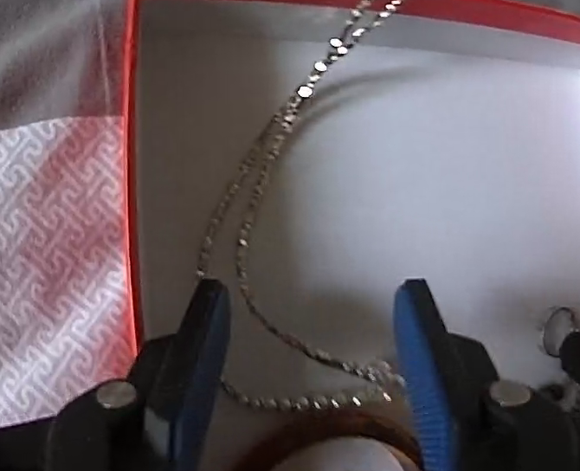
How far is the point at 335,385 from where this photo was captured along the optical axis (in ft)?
0.525

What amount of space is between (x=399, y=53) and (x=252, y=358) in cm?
11.8

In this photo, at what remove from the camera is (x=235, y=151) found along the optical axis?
16.1 centimetres

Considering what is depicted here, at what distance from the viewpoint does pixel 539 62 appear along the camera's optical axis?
0.204m

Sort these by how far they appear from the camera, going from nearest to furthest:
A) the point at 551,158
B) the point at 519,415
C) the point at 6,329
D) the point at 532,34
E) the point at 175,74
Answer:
the point at 519,415, the point at 6,329, the point at 175,74, the point at 532,34, the point at 551,158

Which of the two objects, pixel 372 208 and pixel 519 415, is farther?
pixel 372 208

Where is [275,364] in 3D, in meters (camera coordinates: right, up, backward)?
(-0.004, -0.038, -0.156)

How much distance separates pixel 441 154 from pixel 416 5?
0.055 m

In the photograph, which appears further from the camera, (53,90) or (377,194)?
(377,194)

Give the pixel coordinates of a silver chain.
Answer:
(286, 126)

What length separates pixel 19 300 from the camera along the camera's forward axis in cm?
13.6

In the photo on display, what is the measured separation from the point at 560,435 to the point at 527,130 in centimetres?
15.8

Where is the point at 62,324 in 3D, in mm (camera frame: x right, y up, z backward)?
(-63, -26, -139)

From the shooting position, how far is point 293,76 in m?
0.170

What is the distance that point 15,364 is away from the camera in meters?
0.132

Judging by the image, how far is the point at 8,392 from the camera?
130mm

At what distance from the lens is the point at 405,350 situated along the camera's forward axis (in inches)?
4.34

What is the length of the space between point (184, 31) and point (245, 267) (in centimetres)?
7.3
